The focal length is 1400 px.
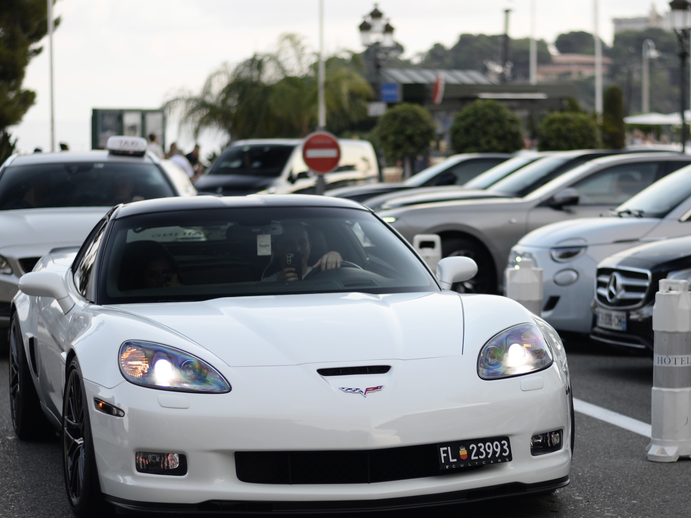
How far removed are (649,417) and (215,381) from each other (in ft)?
12.3

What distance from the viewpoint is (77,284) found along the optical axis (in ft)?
21.7

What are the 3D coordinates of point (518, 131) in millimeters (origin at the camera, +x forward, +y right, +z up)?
(37368, 4595, 3394)

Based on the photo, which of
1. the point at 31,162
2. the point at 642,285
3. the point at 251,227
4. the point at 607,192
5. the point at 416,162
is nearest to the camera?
the point at 251,227

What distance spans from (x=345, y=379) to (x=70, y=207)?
280 inches

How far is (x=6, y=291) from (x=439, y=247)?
10.7ft

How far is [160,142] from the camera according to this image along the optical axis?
4507 centimetres

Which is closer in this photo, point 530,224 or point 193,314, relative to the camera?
point 193,314

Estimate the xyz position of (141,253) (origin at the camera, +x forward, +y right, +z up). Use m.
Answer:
(6.27, -0.92, 0.02)

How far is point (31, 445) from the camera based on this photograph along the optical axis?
23.8 ft

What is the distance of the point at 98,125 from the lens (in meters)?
44.8

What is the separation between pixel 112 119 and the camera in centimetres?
4518

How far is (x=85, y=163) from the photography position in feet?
39.9

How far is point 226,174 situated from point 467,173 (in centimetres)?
547

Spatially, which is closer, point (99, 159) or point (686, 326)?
point (686, 326)

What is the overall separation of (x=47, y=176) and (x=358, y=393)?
24.9ft

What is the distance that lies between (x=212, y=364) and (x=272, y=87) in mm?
52631

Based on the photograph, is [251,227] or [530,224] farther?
[530,224]

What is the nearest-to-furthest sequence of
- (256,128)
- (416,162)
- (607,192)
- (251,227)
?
(251,227) → (607,192) → (416,162) → (256,128)

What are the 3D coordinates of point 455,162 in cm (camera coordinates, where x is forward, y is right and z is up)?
(2160, 169, 148)

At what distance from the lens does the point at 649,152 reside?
1484 centimetres

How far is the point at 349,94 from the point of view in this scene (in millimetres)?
60989

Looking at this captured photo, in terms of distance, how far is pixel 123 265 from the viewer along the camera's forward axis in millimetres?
6203
